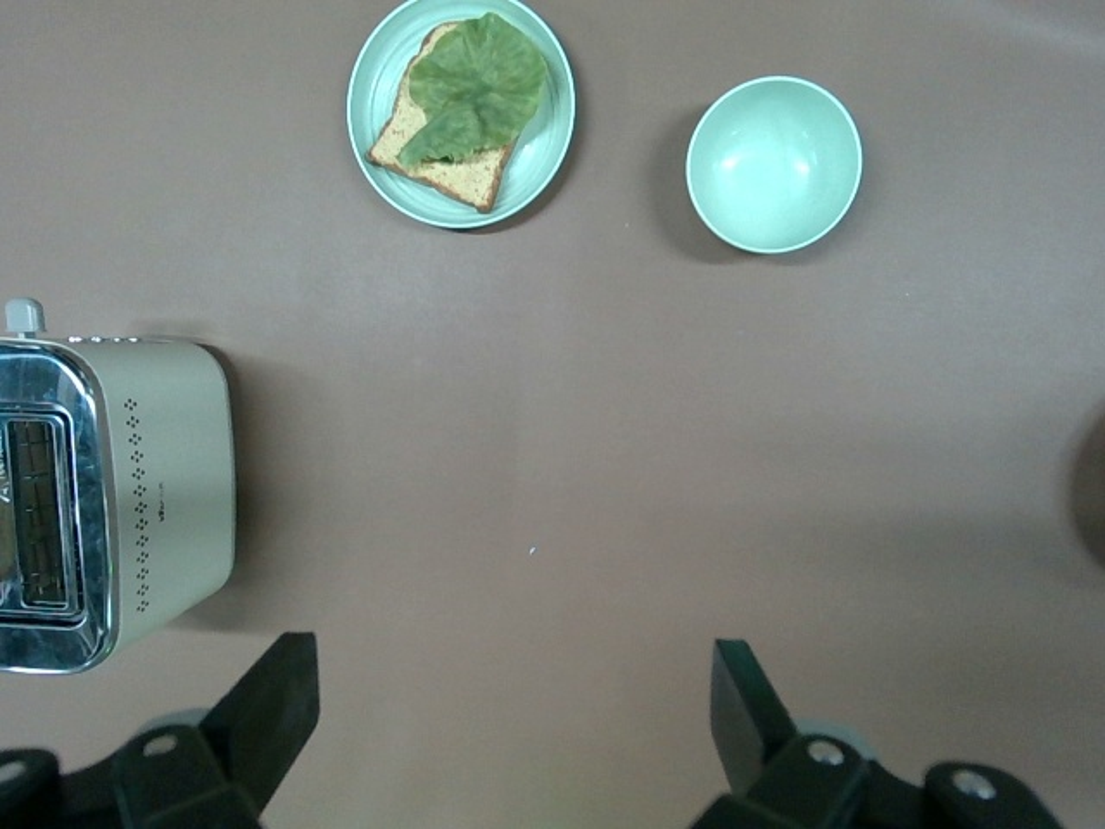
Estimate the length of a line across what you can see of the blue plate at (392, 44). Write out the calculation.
Actual size ≈ 19.7 cm
Edges: (347, 113), (574, 113)
Apparent size = 574 − 347 = 227 px
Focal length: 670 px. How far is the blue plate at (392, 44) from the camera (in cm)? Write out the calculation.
Depth = focal length × actual size ÷ apparent size = 670 × 19.7 ÷ 227 = 58.1 cm
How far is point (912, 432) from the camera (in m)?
0.59
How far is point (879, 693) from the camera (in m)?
0.62
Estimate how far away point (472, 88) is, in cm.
55.7
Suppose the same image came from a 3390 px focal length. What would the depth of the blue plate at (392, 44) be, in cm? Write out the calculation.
Depth = focal length × actual size ÷ apparent size = 3390 × 19.7 ÷ 227 = 294.2 cm
